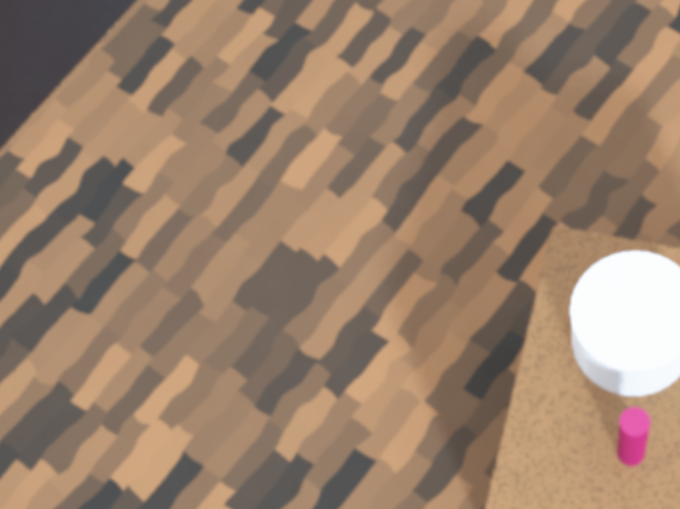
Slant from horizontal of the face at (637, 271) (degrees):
0°
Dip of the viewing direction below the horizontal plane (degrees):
64°
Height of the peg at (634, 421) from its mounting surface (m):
0.031 m
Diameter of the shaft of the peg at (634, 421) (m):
0.008 m
